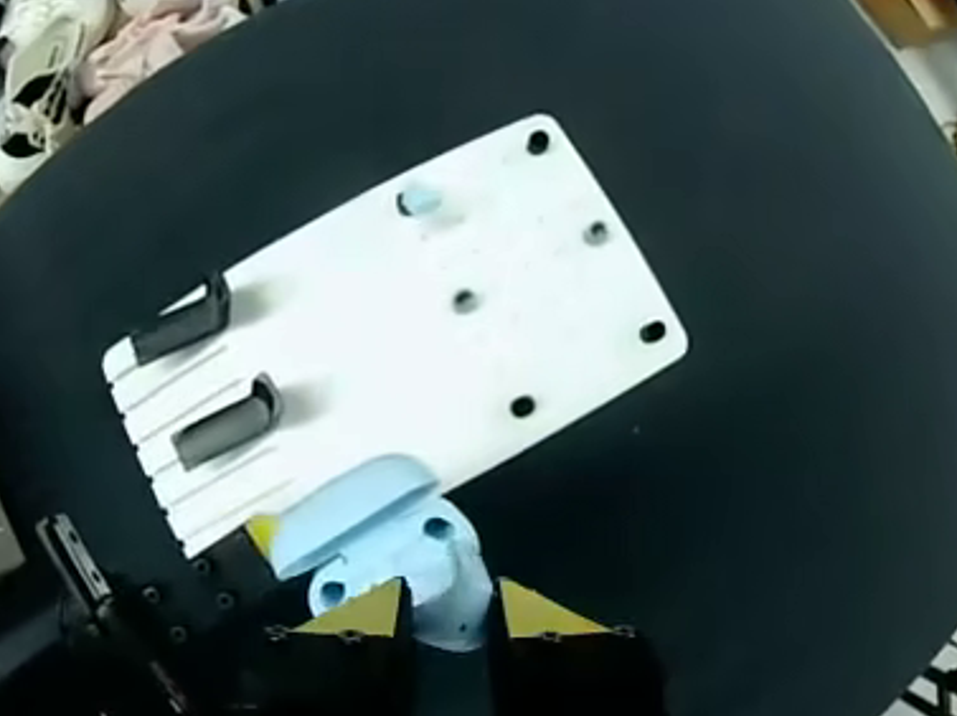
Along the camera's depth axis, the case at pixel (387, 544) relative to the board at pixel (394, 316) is closer.
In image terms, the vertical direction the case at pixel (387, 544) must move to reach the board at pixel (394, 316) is up.
